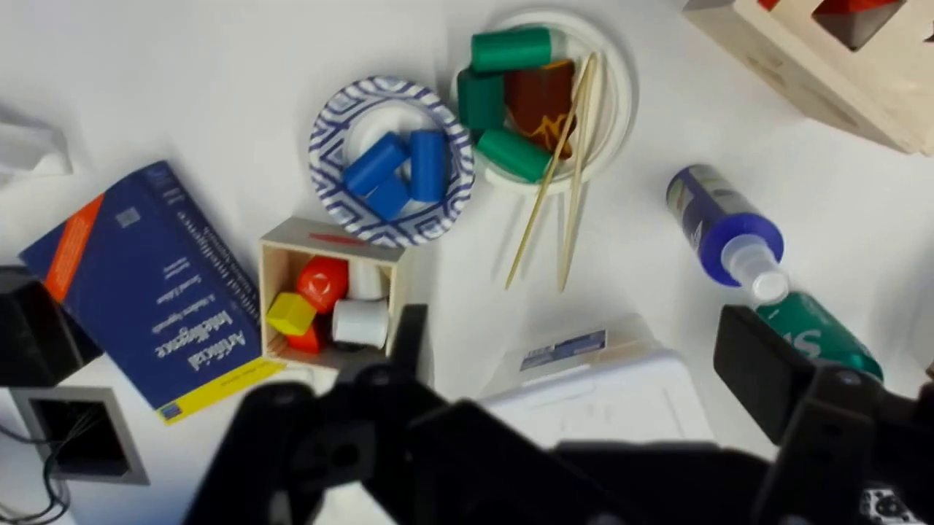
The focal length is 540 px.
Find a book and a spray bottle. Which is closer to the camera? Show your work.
Book: pixel (152, 284), depth: about 55.4 cm
Spray bottle: pixel (722, 219), depth: about 35.2 cm
Comparison: 35.2 < 55.4
Answer: spray bottle
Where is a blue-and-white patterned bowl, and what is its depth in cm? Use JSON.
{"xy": [329, 146], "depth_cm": 48.3}
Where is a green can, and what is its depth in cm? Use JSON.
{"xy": [816, 332], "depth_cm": 41.8}
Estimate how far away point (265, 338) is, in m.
0.535
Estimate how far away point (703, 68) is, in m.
0.444
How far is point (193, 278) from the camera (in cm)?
54.6
